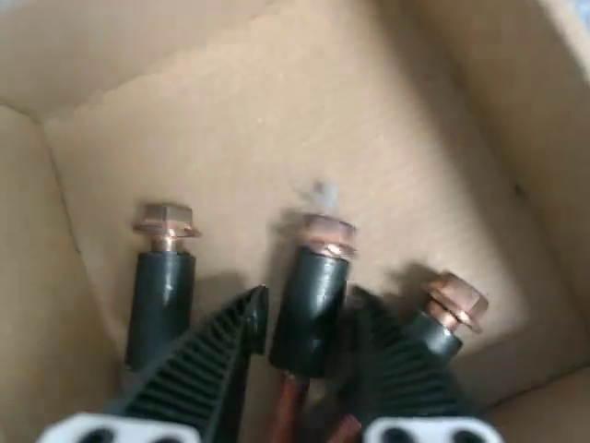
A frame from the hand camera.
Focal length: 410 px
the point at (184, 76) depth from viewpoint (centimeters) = 15.2
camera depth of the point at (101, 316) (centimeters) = 14.3
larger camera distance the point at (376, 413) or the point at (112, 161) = point at (112, 161)
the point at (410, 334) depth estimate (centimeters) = 10.2
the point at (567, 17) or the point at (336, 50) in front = point at (567, 17)
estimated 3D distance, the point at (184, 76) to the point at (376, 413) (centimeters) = 12.9
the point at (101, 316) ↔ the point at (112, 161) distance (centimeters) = 5.5
